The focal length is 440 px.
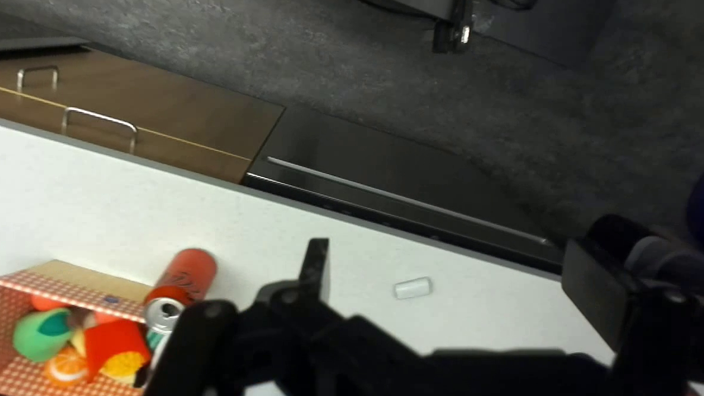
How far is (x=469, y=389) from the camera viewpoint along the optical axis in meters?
0.077

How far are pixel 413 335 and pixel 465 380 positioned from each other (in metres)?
0.661

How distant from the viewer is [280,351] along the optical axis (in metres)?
0.115

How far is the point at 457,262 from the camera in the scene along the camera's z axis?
0.659 m

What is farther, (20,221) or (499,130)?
(499,130)

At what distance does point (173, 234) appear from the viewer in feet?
2.044

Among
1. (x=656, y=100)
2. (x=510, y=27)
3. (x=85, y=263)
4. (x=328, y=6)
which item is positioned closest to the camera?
(x=510, y=27)

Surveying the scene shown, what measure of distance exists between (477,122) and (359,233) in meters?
0.994

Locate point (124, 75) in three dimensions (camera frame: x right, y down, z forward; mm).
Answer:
(-562, -304, 1089)

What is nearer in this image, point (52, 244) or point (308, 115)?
point (52, 244)

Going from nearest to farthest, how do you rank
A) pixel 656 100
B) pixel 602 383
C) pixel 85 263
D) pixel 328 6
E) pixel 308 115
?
pixel 602 383, pixel 85 263, pixel 308 115, pixel 328 6, pixel 656 100

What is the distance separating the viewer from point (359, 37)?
1372mm

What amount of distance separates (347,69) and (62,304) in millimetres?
1045

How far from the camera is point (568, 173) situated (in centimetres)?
155.8

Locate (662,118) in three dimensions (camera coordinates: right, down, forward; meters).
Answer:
(1.069, -0.274, 1.484)

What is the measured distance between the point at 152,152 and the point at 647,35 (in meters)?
1.504

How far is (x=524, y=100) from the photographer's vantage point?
4.774 ft

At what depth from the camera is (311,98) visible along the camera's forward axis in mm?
1435

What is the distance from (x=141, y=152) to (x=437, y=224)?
46.8 centimetres

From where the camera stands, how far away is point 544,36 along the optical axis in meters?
0.601

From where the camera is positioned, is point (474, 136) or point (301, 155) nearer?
point (301, 155)

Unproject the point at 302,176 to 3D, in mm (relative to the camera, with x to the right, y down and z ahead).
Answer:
(-81, -36, 710)

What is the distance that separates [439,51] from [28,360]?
730 millimetres
